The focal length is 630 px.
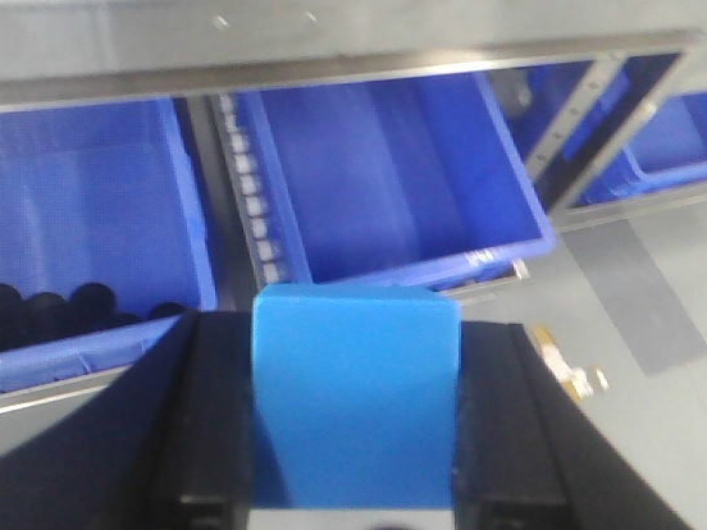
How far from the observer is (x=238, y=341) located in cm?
10.6

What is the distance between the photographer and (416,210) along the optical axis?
36.51 inches

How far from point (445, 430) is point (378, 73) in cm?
43.6

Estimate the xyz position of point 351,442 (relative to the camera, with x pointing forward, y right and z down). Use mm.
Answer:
(112, 0, 31)

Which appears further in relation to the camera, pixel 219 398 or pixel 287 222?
pixel 287 222

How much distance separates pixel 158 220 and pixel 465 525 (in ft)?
2.868

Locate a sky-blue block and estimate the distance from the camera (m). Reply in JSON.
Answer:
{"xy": [352, 397], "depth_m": 0.108}

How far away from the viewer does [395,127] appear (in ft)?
3.262

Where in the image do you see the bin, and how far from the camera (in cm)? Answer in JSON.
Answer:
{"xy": [388, 178], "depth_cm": 94.5}

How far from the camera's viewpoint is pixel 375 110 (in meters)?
1.004

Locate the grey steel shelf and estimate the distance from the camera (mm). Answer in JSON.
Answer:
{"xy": [327, 30], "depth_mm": 439}

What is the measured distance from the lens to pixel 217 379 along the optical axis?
0.098 m

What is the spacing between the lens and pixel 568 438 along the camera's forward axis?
0.087 m

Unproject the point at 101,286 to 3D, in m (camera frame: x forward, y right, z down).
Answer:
(0.834, -0.333, 0.028)

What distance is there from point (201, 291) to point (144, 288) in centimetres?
15.3

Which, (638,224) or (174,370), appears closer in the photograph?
(174,370)

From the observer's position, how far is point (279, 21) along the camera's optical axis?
41.8 cm

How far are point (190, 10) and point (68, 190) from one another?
1.900ft

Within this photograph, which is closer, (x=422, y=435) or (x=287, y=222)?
(x=422, y=435)

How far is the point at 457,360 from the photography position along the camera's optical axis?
106 millimetres
